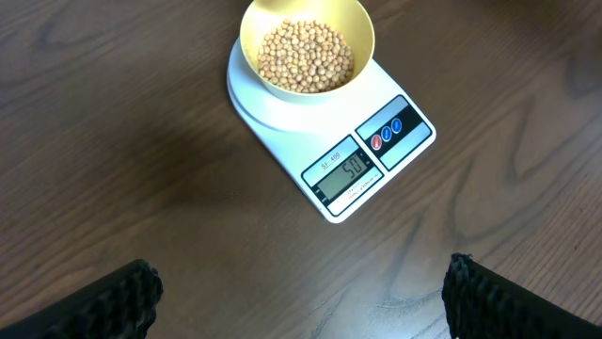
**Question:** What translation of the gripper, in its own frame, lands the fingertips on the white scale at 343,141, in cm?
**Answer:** The TCP reaches the white scale at 343,141 after a tool-frame translation of 4.1 centimeters to the right, 3.9 centimeters down and 22.0 centimeters forward.

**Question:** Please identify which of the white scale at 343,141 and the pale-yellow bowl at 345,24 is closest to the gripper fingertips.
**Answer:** Of the white scale at 343,141 and the pale-yellow bowl at 345,24, the fingers are closer to the white scale.

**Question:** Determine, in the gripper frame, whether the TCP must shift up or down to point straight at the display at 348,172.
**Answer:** In gripper coordinates, pointing straight at the display at 348,172 requires the gripper to move down.

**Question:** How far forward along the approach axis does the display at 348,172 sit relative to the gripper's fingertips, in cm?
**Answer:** The along-axis distance from the fingertips to the display at 348,172 works out to 20.3 centimeters.

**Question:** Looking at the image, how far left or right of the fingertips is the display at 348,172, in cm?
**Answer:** I need to move sideways to line up with the display at 348,172, and the move is 4.5 centimeters to the right.

